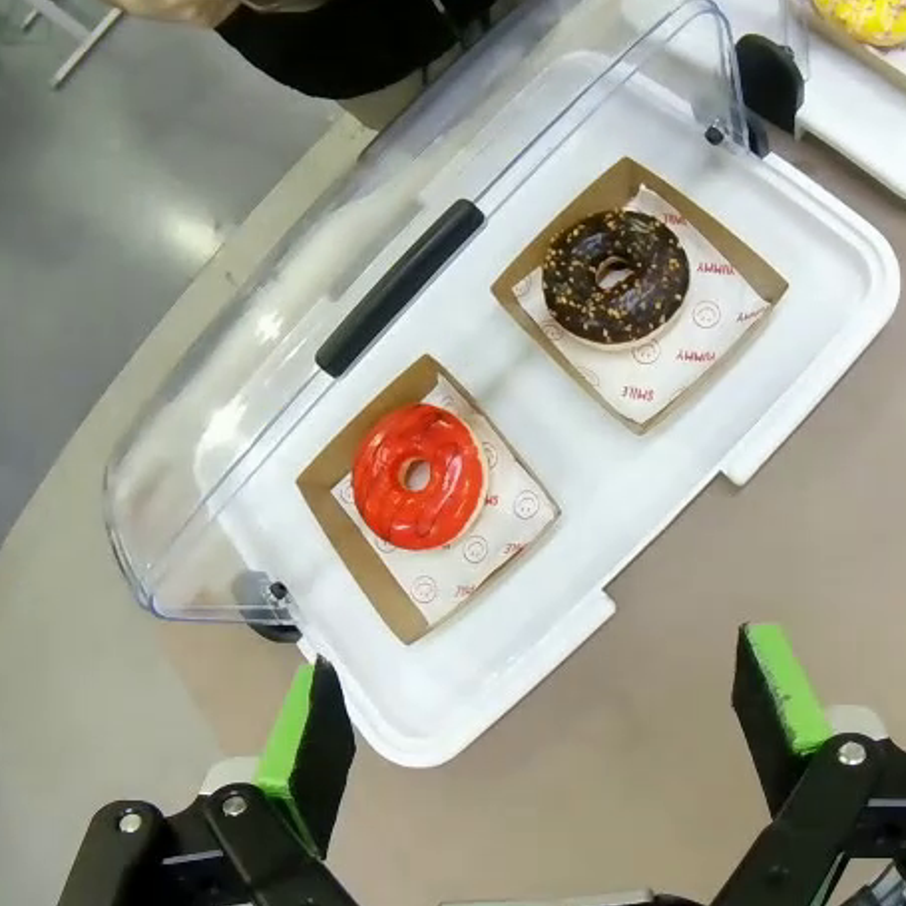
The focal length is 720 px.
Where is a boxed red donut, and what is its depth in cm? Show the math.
Location: (415, 588)
Edges: (356, 416), (487, 584)
Span in the image = sqrt((487 - 356)^2 + (584 - 416)^2) = 213 px
Real span: about 14.3 cm
Depth = focal length * real span / span in the image = 720 * 14.3 / 213 = 48.3 cm
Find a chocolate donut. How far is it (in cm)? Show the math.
Location: (608, 243)
Edges: (542, 278), (687, 278)
Span in the image = 687 - 542 = 145 px
Real span: about 9.1 cm
Depth = focal length * real span / span in the image = 720 * 9.1 / 145 = 45.2 cm
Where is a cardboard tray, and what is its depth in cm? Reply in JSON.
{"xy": [626, 176], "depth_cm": 44.8}
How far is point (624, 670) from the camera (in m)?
0.421
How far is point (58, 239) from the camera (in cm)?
212.4
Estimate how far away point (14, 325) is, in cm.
213.1
